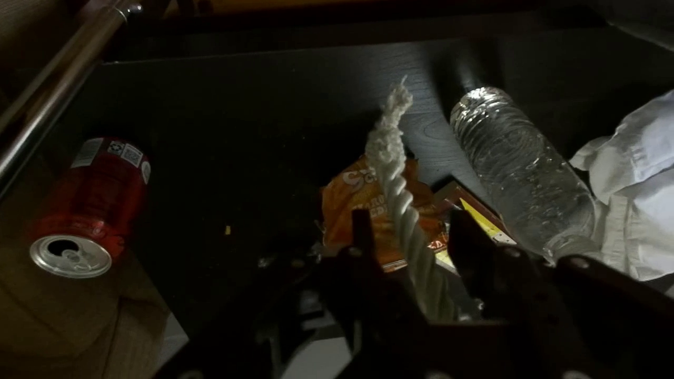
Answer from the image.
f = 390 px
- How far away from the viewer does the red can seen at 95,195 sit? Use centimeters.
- About 30.7 centimeters from the camera.
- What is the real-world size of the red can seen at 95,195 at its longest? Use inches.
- About 4.9 inches, I think.
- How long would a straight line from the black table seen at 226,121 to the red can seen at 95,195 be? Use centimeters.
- Around 12.8 centimeters, point to point.
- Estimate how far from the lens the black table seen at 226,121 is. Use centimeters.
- 37.0 centimeters or so.
